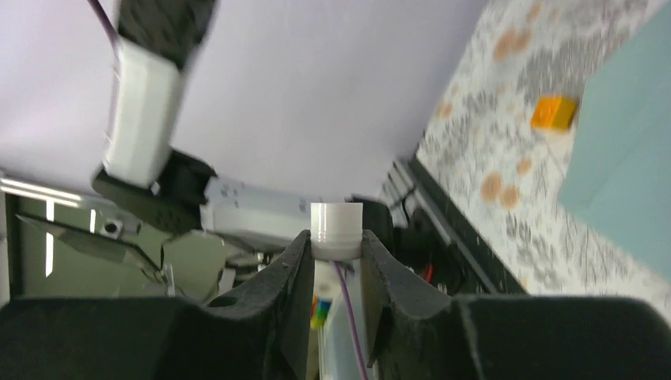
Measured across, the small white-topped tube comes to 19 mm.
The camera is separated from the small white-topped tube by 125 mm.
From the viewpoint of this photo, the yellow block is 339 mm away.
